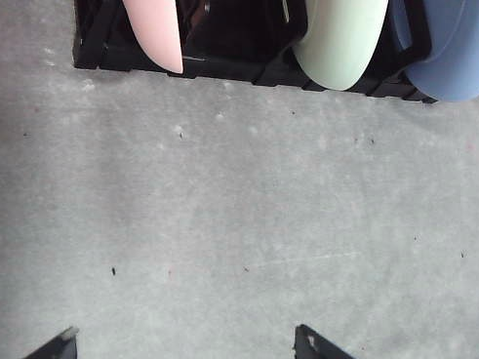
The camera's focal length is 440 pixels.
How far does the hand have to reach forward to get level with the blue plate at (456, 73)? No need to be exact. 30 cm
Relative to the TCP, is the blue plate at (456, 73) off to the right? yes
